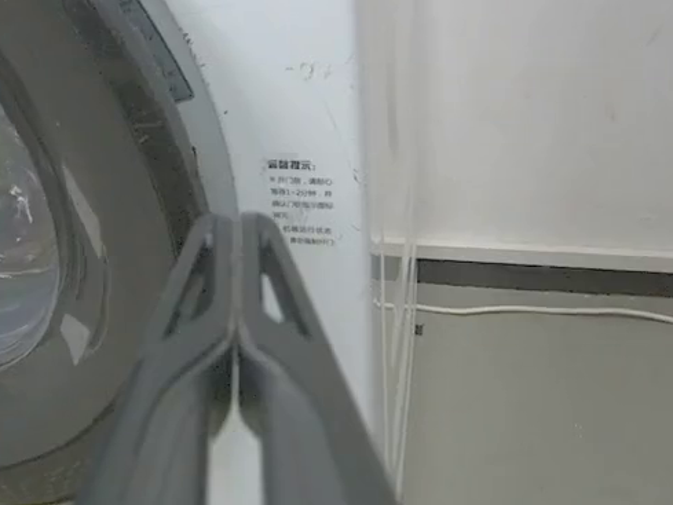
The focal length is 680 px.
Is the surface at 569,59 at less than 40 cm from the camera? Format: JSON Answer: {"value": false}
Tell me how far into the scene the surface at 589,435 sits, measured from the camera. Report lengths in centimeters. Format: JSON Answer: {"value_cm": 80.3}
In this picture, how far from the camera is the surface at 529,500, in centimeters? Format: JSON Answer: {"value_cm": 73.9}
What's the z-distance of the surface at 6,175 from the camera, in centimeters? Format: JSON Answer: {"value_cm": 38.6}
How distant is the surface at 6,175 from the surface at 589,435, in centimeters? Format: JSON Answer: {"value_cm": 67.2}
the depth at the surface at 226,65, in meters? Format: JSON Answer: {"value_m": 0.281}
